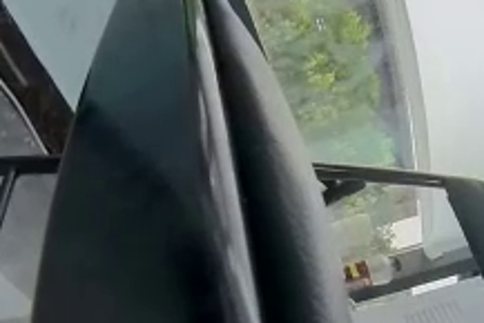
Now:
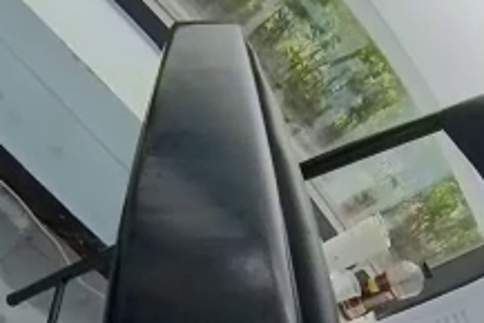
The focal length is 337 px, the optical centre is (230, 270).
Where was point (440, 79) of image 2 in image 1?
[437, 113]
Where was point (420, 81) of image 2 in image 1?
[422, 110]
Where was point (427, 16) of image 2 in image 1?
[447, 61]
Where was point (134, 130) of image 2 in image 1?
hidden
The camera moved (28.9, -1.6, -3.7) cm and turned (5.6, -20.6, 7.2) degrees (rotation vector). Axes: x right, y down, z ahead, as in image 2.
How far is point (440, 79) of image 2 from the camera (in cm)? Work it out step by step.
In image 1: (437, 113)
Lens distortion: too large to triangulate
Depth ≈ 62.6 cm
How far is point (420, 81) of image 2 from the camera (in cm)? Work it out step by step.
In image 1: (422, 110)
Lens distortion: too large to triangulate
Depth ≈ 64.3 cm
